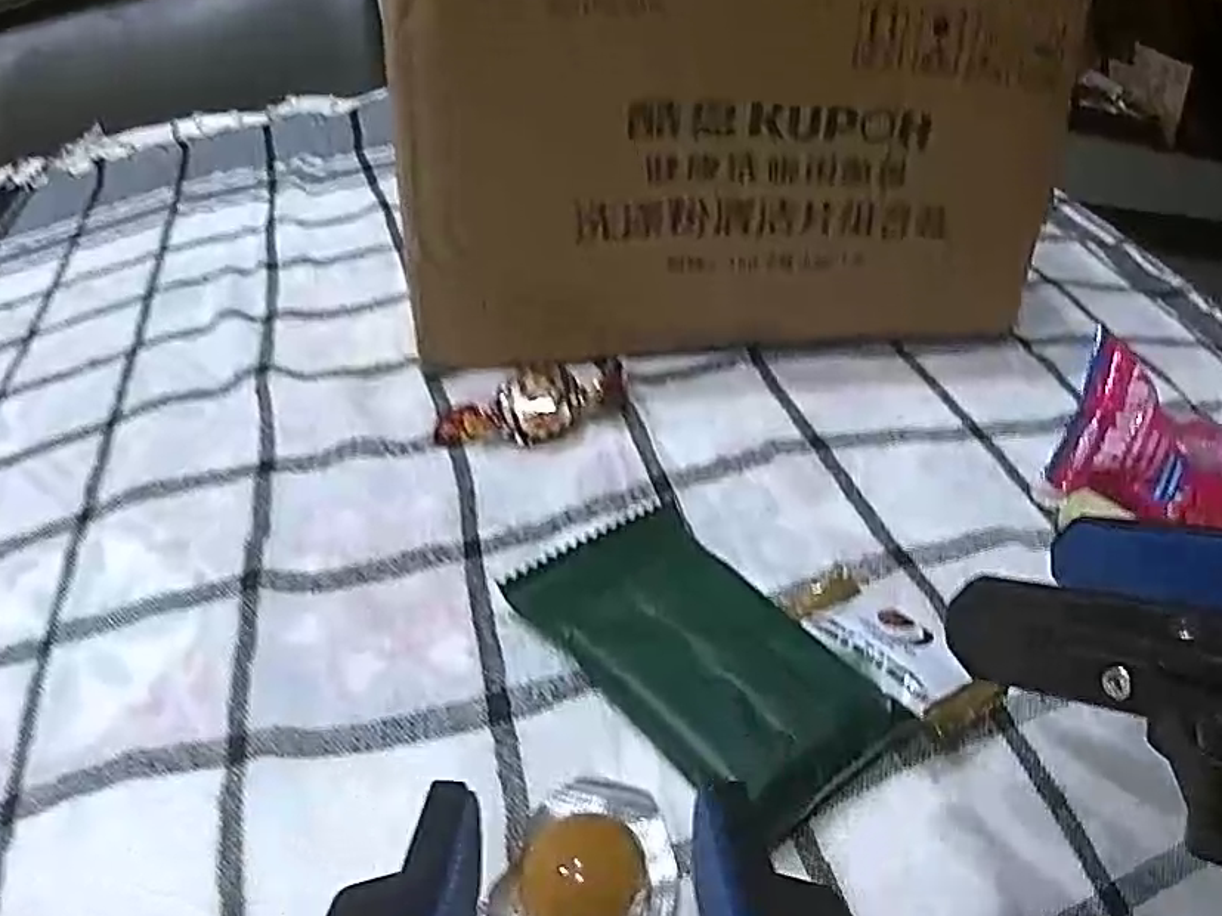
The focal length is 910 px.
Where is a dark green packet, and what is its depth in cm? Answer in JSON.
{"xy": [746, 703], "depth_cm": 19.0}
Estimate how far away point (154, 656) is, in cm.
21.1
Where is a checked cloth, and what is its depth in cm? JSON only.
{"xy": [98, 630], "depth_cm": 21.8}
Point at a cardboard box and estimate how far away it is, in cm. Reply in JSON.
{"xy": [665, 123], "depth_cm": 24.6}
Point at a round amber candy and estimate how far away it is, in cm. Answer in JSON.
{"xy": [575, 882], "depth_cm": 15.8}
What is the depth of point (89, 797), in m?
0.181
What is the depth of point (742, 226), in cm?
27.7
